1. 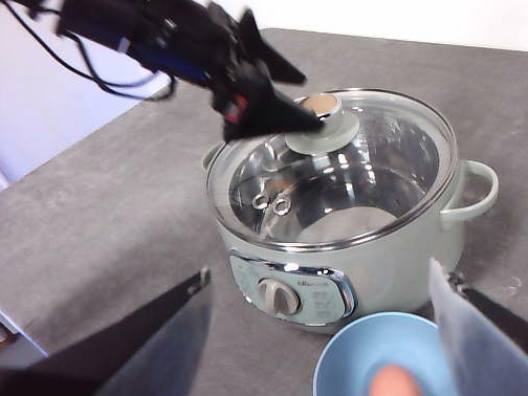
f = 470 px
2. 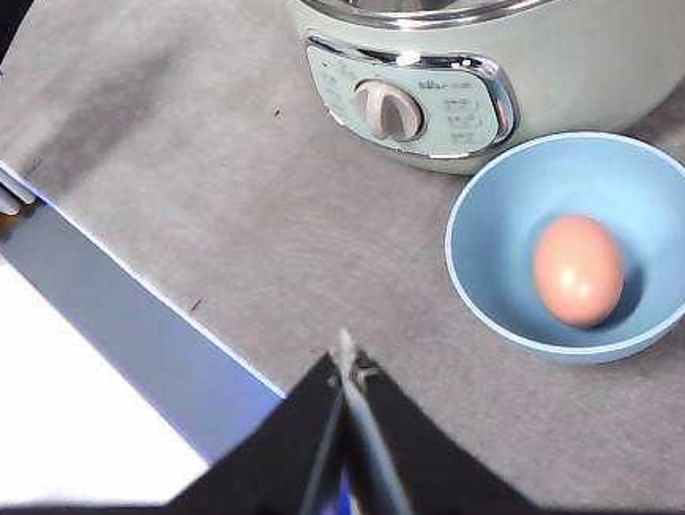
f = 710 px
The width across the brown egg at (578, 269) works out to 43 mm.
